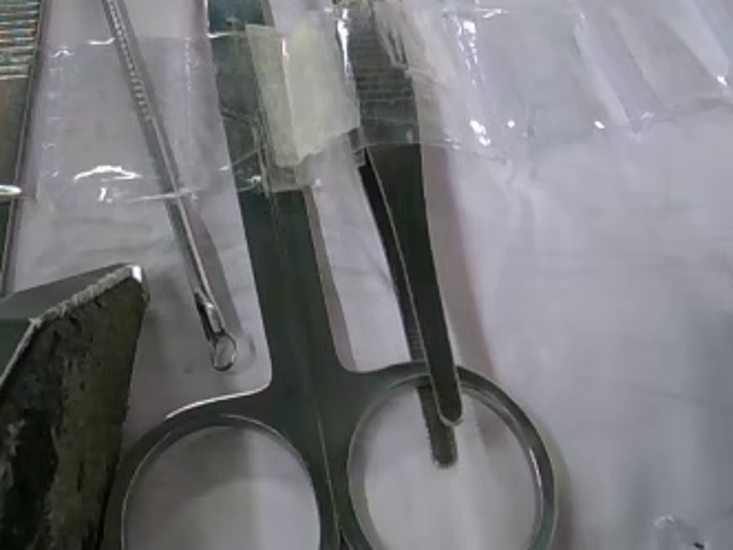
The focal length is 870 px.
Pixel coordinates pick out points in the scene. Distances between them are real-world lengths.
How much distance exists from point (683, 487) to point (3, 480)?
0.066 meters

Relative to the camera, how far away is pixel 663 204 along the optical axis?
0.363 ft

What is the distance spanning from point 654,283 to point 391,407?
0.036m

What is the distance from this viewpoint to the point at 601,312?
10.3 cm

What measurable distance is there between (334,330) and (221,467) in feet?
0.067

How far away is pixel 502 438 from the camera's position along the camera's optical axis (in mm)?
95

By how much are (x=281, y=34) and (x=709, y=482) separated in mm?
83

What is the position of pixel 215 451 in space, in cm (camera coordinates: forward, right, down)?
(9.4, -1.6, 1.9)

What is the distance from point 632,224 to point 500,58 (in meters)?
0.032

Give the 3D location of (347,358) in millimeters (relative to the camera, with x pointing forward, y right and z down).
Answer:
(100, -2, 10)

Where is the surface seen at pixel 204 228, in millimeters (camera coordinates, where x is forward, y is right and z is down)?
(108, -20, -6)

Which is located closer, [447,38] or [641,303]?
[641,303]

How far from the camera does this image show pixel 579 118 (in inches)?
4.65

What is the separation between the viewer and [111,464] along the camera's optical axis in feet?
0.292

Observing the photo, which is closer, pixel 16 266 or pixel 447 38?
pixel 16 266

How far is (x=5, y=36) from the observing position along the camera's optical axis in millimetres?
121

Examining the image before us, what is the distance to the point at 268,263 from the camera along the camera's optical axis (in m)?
0.105

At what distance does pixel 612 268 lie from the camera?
4.17 inches

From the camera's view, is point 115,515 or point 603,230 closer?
point 115,515

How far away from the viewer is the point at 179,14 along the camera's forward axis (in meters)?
0.129

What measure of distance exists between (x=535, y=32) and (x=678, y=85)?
22 millimetres
